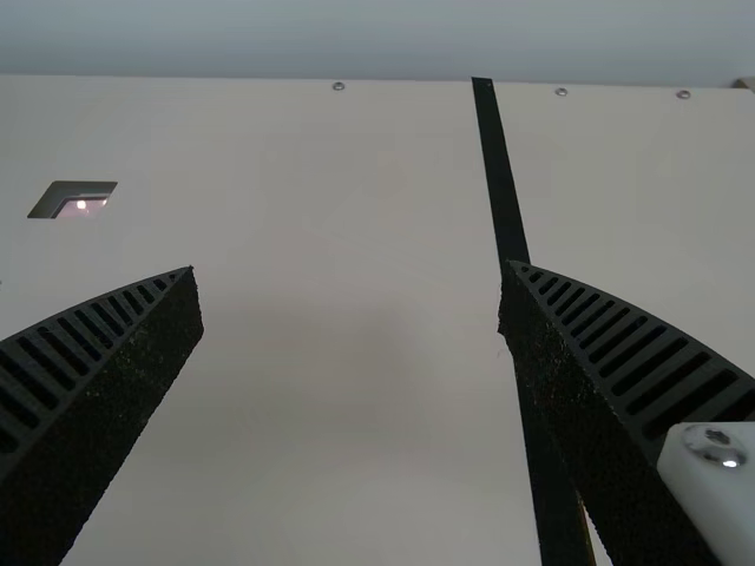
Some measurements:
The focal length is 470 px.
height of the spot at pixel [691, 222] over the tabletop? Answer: It's 0.0 cm up.
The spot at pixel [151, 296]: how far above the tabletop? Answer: Its height is 19.6 cm.
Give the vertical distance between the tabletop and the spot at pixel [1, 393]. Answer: Its height is 21.1 cm.
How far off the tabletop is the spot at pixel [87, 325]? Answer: It's 20.1 cm up.
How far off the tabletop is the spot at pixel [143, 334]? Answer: It's 19.8 cm up.
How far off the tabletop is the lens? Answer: It's 28.0 cm up.
